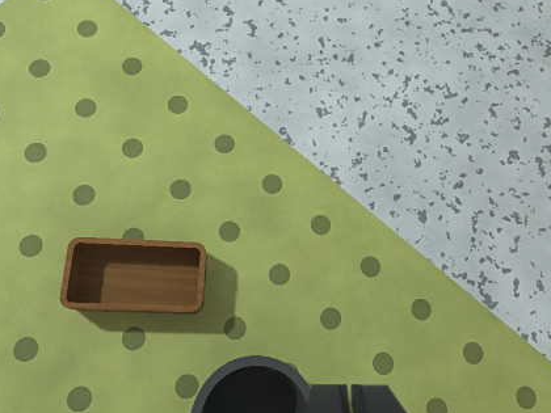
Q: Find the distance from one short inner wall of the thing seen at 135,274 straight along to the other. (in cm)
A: 6.9
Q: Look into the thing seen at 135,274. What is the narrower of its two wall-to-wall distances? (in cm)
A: 3.2
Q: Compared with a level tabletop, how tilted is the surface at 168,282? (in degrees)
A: 0
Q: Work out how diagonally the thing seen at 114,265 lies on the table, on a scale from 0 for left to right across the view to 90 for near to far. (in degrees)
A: 2
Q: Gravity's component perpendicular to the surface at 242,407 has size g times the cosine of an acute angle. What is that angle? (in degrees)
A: 0
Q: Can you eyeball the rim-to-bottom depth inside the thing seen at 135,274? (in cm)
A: 2.0
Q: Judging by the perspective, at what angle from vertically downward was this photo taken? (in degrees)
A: 14
